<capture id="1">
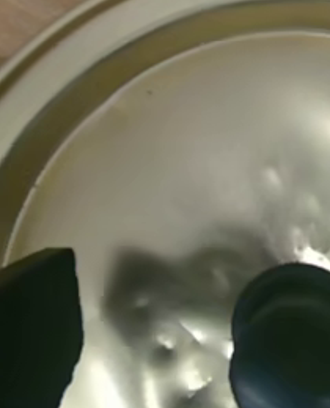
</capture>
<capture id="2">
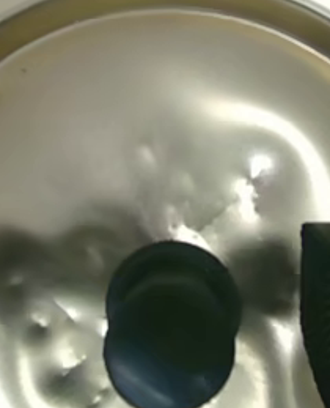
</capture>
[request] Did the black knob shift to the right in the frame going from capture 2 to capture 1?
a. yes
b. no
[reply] a
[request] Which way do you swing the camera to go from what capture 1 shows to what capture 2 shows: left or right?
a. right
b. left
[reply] a
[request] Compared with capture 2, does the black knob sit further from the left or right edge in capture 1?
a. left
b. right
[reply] a
